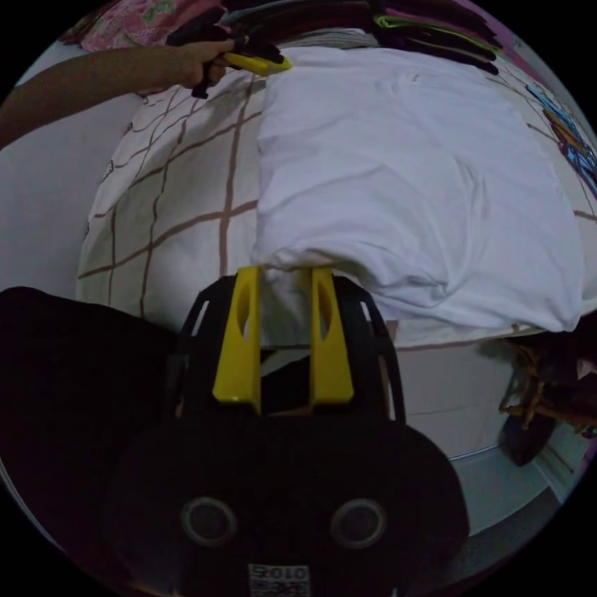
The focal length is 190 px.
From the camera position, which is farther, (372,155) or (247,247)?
(247,247)

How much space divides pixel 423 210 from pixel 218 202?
344mm

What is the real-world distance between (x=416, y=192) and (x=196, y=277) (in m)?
0.375

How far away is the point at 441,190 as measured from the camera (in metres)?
0.193

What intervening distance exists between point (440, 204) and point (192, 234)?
422 millimetres

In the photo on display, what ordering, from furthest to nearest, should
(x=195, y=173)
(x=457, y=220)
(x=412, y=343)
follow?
(x=195, y=173) > (x=412, y=343) > (x=457, y=220)

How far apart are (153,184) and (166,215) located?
182 millimetres

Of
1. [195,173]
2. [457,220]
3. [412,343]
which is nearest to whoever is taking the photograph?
[457,220]

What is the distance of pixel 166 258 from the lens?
0.364m

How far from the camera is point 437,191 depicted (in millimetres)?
194

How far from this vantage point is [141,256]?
1.320ft

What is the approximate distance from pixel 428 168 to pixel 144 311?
0.620 metres

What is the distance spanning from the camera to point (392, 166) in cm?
20.5

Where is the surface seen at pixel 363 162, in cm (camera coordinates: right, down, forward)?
(8.7, -17.9, 21.1)

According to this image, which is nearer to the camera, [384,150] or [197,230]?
[384,150]

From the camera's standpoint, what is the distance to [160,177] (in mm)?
409

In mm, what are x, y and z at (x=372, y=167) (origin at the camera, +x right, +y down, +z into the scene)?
(97, -168, 208)

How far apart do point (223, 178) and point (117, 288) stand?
468mm

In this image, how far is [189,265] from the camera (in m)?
0.336

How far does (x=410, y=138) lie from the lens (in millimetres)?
199

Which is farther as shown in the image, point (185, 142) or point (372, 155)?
point (185, 142)

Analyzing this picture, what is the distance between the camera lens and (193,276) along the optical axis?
13.03 inches

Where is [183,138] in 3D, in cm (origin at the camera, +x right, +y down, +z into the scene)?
(-34.9, -49.2, 40.6)
